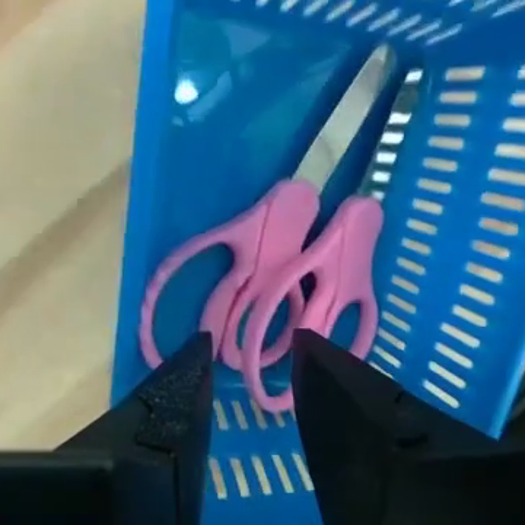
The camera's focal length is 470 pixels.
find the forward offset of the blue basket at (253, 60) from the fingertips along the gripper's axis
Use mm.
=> 58
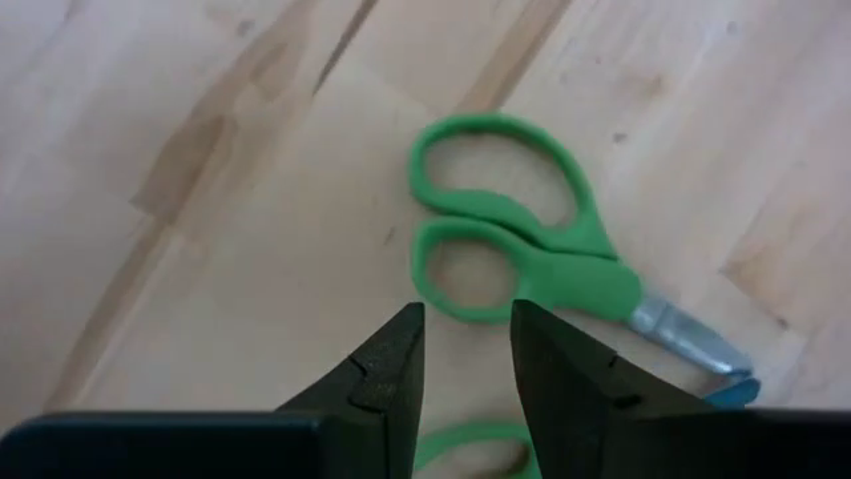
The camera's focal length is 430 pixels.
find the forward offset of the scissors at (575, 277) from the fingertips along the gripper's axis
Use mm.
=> 17
